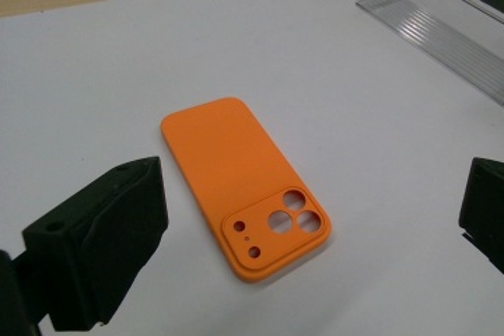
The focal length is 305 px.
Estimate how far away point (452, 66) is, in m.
0.383
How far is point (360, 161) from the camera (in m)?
0.269
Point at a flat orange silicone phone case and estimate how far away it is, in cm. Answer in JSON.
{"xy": [242, 185], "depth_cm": 22.2}
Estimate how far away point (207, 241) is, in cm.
20.6
